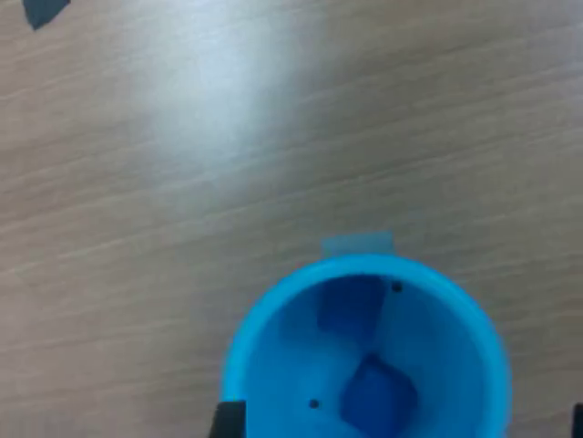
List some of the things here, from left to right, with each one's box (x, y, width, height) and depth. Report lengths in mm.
blue plastic bowl: [222, 254, 289, 184]; 264 mm
blue tape piece: [322, 232, 72, 25]; 267 mm
dark blue block: [341, 355, 77, 83]; 259 mm

